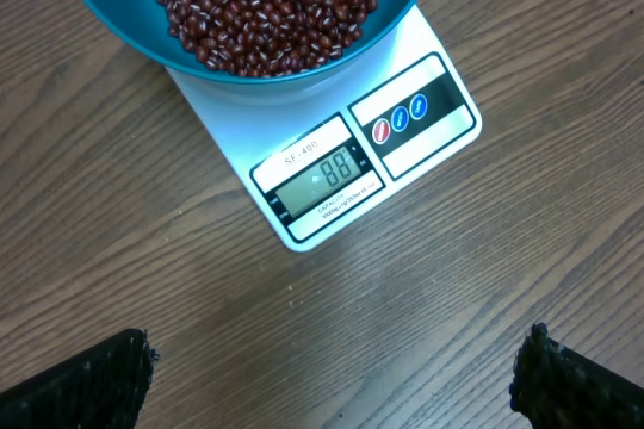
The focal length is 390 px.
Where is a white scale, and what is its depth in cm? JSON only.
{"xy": [329, 142], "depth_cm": 24.2}
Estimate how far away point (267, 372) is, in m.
0.26
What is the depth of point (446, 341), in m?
0.27
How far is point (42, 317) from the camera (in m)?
0.25
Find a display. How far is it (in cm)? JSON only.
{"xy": [334, 171], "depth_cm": 24.6}
